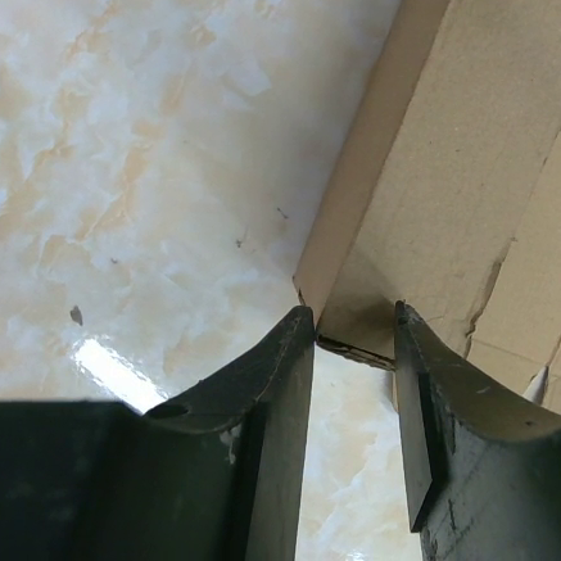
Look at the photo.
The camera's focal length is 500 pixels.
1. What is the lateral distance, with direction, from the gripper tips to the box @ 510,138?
Around 0.046 m right.
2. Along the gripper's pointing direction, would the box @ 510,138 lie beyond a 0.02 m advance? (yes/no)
Yes.
